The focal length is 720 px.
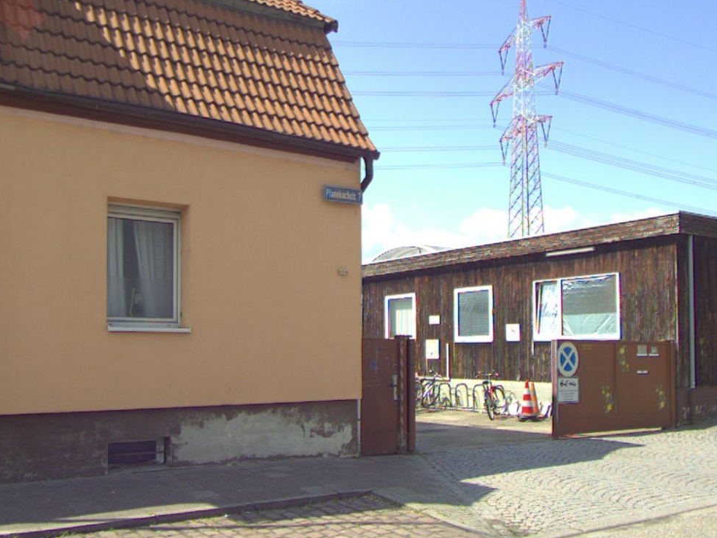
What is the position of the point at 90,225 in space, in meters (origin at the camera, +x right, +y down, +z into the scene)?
(-2.99, -0.47, 7.77)

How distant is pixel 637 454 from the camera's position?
1050 centimetres

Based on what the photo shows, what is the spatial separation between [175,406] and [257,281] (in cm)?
185

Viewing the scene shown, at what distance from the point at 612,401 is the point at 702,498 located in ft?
21.1

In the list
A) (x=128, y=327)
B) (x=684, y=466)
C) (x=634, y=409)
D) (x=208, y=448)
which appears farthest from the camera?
(x=634, y=409)

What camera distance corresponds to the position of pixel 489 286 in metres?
19.1

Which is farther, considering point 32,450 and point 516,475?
point 516,475

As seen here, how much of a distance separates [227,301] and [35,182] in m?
2.62

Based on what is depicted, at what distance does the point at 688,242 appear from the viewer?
15973 mm

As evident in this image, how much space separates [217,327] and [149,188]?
5.90 ft

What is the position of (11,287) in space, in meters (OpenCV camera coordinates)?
(-3.64, 0.17, 7.14)

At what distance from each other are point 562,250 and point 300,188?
378 inches

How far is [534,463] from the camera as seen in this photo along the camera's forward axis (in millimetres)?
9568

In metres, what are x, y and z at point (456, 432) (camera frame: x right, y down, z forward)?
(1.69, 2.79, 12.88)

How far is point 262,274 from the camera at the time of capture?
914 centimetres

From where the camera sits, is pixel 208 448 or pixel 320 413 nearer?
pixel 208 448

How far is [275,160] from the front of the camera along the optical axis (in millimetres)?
9449

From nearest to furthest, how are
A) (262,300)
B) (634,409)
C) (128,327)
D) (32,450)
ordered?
1. (32,450)
2. (128,327)
3. (262,300)
4. (634,409)

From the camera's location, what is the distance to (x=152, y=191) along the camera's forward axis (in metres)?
8.29

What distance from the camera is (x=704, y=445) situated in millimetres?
11524

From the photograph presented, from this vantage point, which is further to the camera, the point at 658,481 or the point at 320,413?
the point at 320,413

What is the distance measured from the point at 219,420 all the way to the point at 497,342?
11.4 m

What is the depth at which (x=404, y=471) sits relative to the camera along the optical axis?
347 inches
